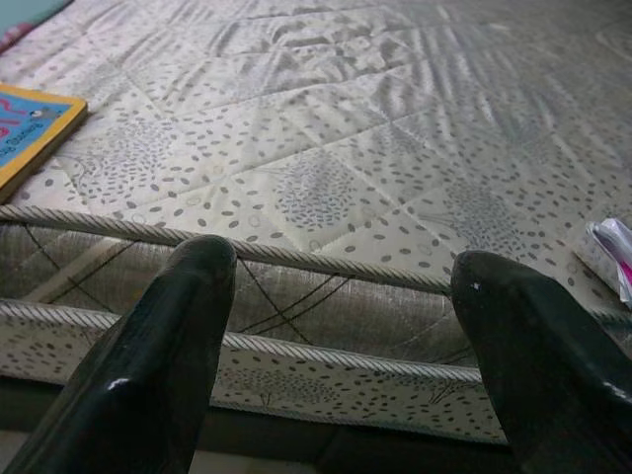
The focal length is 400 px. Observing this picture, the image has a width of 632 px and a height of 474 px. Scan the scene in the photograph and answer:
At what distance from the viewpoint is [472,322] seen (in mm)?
91

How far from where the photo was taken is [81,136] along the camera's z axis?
32.7cm

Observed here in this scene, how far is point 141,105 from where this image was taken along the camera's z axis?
1.213 ft

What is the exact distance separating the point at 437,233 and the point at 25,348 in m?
0.351

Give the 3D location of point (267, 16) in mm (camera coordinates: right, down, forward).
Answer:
(-77, -319, 568)

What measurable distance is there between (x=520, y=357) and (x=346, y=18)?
65.8 cm

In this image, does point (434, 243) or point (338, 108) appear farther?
point (338, 108)

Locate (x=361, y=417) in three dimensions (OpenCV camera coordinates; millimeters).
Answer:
(39, 169, 378)

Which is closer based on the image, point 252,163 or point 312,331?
point 312,331

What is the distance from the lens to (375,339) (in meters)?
0.286

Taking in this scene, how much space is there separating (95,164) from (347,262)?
0.678 ft

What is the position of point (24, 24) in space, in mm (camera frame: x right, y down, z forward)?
(-315, -229, 423)

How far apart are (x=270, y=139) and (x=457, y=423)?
0.316 m

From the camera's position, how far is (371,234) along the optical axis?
302 millimetres

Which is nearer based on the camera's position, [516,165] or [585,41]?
[516,165]

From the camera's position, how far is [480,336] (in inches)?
3.45

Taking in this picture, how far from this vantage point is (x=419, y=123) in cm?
43.0

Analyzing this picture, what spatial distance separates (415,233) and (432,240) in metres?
0.014

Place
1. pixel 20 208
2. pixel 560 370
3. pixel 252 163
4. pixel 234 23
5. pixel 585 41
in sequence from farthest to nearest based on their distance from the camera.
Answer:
1. pixel 585 41
2. pixel 234 23
3. pixel 252 163
4. pixel 20 208
5. pixel 560 370

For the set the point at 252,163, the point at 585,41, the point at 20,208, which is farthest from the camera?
the point at 585,41

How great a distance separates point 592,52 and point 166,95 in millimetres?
783

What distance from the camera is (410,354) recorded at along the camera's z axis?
29.2 centimetres

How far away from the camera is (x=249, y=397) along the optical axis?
0.368m
